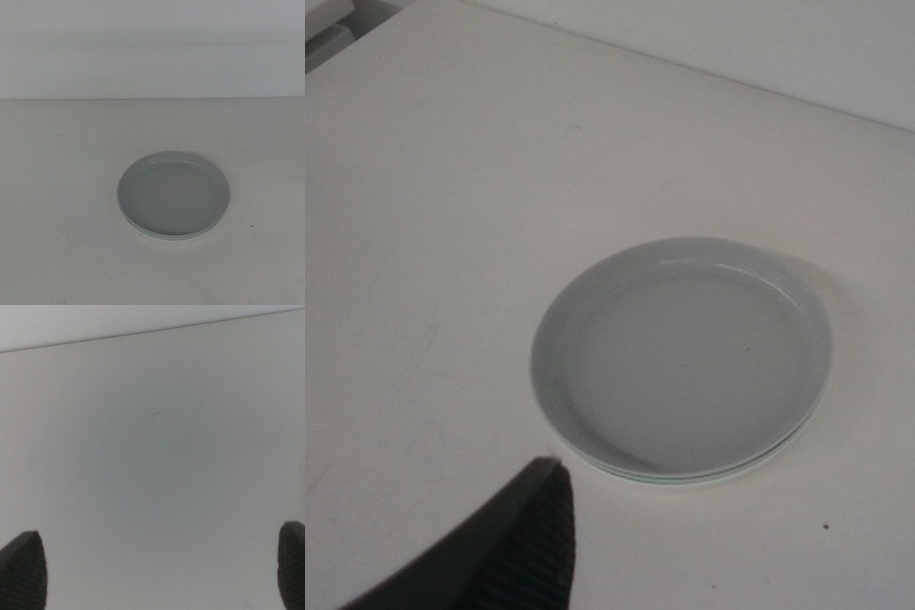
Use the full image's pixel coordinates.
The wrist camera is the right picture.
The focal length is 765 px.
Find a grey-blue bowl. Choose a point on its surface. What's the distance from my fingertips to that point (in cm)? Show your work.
Where the fingertips would meet: pixel (754, 507), depth ≈ 11.9 cm
Grey-blue bowl: pixel (683, 353), depth ≈ 50.4 cm
Forward = object depth - fingertip depth = 50.4 - 11.9 = 38.5 cm
Right of the fingertips ≈ -2.5 cm
Down from the fingertips ≈ 0.1 cm
Straight-line distance = √(forward² + right² + down²) = √(38.5² + (-2.5)² + 0.1²) = 38.6 cm
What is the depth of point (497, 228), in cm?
59.0
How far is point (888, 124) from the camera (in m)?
0.66
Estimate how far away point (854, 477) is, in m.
0.45
